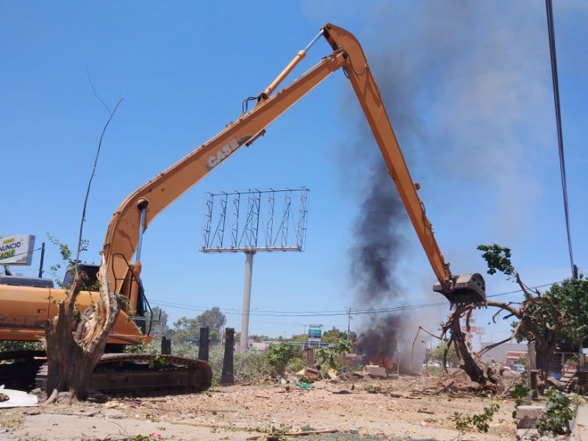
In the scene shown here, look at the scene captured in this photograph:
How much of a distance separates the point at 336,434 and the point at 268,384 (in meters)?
9.01

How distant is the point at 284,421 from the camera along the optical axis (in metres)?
10.1

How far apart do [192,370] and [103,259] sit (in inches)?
157

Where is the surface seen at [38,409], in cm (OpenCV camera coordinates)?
(-403, 299, 952)

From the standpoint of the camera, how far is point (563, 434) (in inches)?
317

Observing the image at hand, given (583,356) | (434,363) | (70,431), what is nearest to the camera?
(70,431)

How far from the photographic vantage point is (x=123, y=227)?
1209cm

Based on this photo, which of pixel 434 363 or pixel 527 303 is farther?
pixel 434 363

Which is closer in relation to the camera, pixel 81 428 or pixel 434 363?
pixel 81 428

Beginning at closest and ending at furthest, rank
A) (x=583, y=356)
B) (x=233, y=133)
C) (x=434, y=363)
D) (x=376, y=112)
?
(x=233, y=133) → (x=376, y=112) → (x=583, y=356) → (x=434, y=363)

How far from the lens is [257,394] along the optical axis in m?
14.0

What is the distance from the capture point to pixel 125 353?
1190 centimetres

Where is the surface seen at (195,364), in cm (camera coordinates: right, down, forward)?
(-228, 336, 1402)

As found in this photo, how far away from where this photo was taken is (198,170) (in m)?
13.1

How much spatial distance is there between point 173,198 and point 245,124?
2.37m

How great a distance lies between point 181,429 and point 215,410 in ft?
7.99

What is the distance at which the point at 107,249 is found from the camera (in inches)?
467

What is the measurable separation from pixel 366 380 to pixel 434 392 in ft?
17.3

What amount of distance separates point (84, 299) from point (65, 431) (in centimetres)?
421

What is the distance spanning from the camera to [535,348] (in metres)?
19.1

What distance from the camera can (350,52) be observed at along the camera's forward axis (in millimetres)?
16391

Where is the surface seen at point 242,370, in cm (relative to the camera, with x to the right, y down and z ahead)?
(-194, 564, 2264)

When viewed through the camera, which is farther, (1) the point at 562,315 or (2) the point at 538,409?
(1) the point at 562,315
